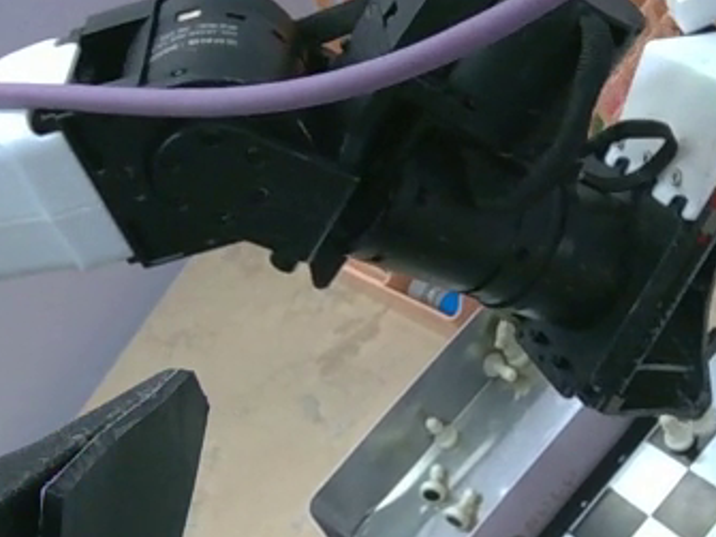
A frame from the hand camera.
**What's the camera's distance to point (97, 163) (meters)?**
0.276 m

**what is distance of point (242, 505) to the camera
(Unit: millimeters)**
670 mm

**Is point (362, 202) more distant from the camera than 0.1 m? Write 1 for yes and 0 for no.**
1

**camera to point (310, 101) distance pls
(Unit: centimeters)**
25.3 cm

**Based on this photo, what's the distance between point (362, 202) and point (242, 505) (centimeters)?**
42.9 cm

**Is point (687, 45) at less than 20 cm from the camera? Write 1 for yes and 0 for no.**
0

